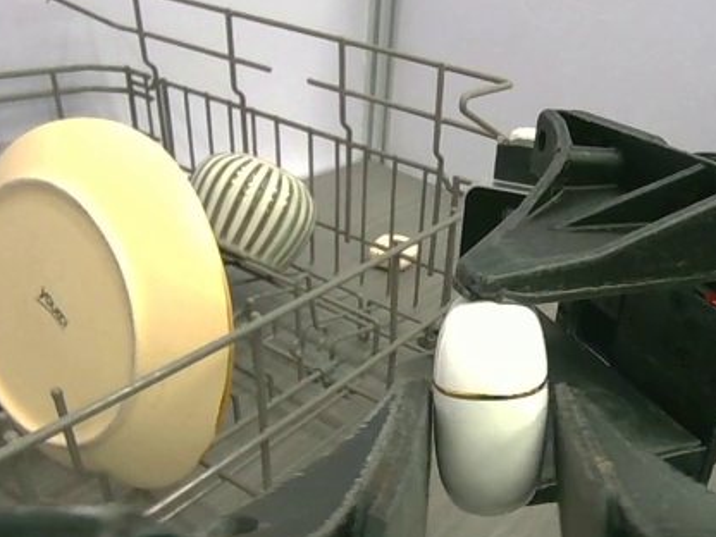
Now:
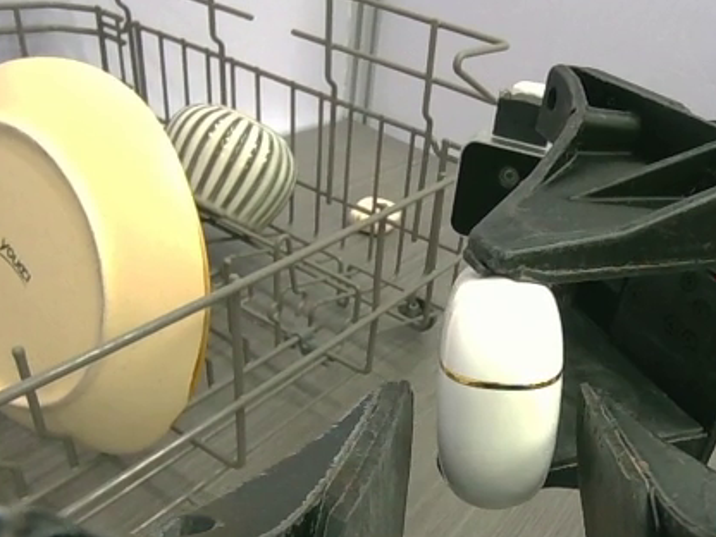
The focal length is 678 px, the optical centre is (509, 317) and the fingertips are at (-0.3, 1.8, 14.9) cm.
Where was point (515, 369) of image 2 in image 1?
[500, 381]
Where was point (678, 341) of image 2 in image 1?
[670, 359]
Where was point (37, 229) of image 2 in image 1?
[72, 278]
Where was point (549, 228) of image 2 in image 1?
[530, 254]
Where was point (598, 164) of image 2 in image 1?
[583, 197]
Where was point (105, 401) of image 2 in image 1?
[138, 437]
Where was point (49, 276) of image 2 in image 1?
[84, 320]
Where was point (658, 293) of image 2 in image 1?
[651, 315]
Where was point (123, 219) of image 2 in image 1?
[151, 265]
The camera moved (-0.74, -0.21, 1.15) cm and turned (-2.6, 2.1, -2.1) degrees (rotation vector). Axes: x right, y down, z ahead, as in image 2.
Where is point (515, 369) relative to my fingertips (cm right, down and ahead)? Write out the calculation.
Match in image 1: (500, 381)
Lens distortion: small
Without the rotation = (500, 381) rotated by (2.6, -2.1, 2.1) degrees = (473, 349)
Disparity in x = 473 - 515 = -42 px
Pixels from centre = 473 - 509 = -36 px
Depth = (focal length · move right - pixels from centre · move ahead) / disparity = (678 · (-0.74) - (-36) · 1.15) / (-42) = (-501.72 - (-41.4)) / (-42) = -460.32 / (-42) = 11.0 cm
Right of the camera = (x - centre x) · depth / focal length = (515 - 509) · 11.0 / 678 = 0.1 cm
Down from the camera = (y - centre y) · depth / focal length = (369 - 317) · 11.0 / 678 = 0.8 cm
From the fingertips = (right, down, depth) - fingertips = (0.1, 0.8, 11.0) - (-0.3, 1.8, 14.9) = (0.4, -1.0, -3.9) cm
If I closed now, would that point be between the fingertips? no
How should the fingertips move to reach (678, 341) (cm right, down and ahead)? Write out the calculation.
Match in image 1: (670, 359)
Lens distortion: small
Without the rotation = (670, 359) rotated by (2.6, -2.1, 2.1) degrees = (643, 333)
Disparity in x = 643 - 678 = -35 px
Pixels from centre = 643 - 509 = 134 px
Depth = (focal length · move right - pixels from centre · move ahead) / disparity = (678 · (-0.74) - 134 · 1.15) / (-35) = (-501.72 - 154.1) / (-35) = -655.82 / (-35) = 18.7 cm
Right of the camera = (x - centre x) · depth / focal length = (678 - 509) · 18.7 / 678 = 4.7 cm
Down from the camera = (y - centre y) · depth / focal length = (341 - 317) · 18.7 / 678 = 0.7 cm
From the fingertips = (right, down, depth) - fingertips = (4.7, 0.7, 18.7) - (-0.3, 1.8, 14.9) = (5.0, -1.1, 3.8) cm
If I closed now, would that point be between the fingertips? no
